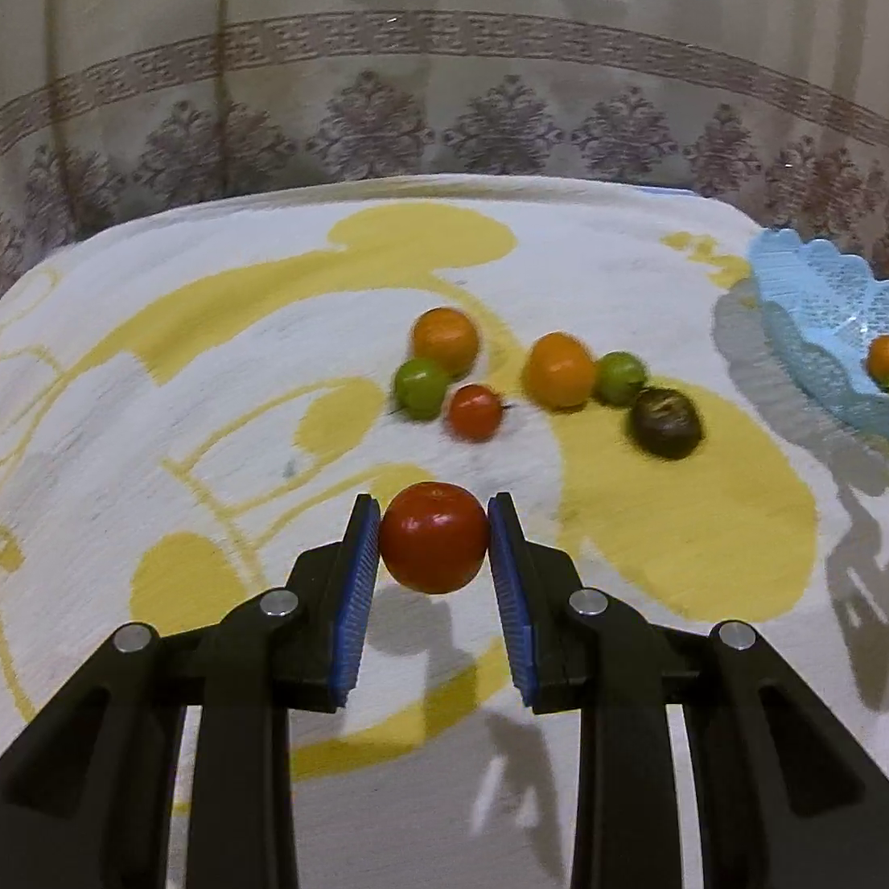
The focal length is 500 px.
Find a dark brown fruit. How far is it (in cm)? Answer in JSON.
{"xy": [664, 422], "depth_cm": 22.6}
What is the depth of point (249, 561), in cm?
19.0
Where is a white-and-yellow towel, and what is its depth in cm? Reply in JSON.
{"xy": [116, 351], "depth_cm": 27.2}
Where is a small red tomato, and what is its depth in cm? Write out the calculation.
Position in the image: (475, 412)
Opposite edges: (468, 442), (482, 385)
Span in the image = sqrt((482 - 468)^2 + (442 - 385)^2) = 59 px
Real span: about 2.8 cm
Distance = focal length * real span / span in the image = 500 * 2.8 / 59 = 23.7 cm
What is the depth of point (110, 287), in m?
0.33
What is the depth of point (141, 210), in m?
0.48
